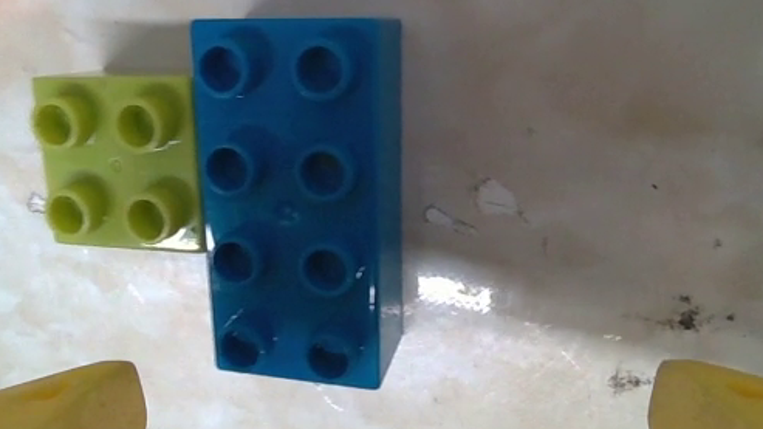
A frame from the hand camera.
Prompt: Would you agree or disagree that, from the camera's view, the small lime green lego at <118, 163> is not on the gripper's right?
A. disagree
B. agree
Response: B

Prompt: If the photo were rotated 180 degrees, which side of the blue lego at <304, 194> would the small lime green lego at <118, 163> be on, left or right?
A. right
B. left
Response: A

